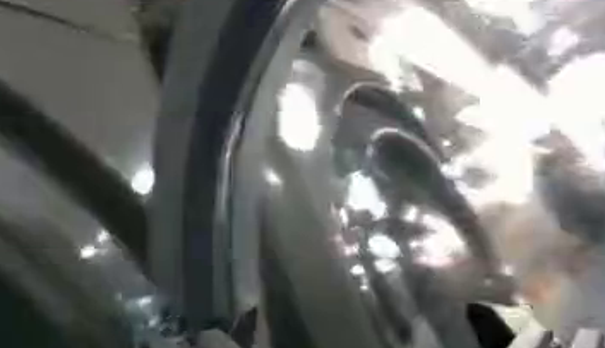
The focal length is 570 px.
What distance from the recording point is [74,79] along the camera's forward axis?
417 millimetres

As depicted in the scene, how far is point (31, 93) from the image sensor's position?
14.93 inches

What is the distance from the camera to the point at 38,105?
14.89 inches

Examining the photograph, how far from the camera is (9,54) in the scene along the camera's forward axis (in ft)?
1.262

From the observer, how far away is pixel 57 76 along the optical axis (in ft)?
1.332
